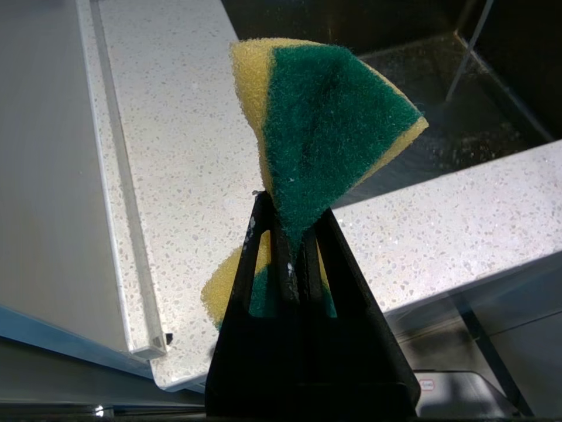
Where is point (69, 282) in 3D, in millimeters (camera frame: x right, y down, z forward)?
(-110, 37, 189)

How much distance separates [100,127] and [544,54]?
64.7 cm

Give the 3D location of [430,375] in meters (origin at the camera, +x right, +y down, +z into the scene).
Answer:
(0.336, 0.375, 0.875)

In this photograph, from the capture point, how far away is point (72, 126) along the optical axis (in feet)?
0.88

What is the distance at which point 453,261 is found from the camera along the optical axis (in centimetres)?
33.6

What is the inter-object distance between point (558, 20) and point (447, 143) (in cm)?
21.6

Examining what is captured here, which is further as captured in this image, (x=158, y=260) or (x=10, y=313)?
(x=158, y=260)

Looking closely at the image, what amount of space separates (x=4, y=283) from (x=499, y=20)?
0.82 metres

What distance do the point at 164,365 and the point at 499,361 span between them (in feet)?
3.27

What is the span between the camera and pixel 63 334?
16.9 centimetres

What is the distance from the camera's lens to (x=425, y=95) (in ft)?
2.36

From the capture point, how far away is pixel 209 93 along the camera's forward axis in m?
0.42

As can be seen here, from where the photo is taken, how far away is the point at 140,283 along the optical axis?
0.917ft

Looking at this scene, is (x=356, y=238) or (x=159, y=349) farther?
(x=356, y=238)

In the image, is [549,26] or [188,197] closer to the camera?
[188,197]

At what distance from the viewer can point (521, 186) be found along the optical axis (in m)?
0.38

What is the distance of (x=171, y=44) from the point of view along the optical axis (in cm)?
45.0
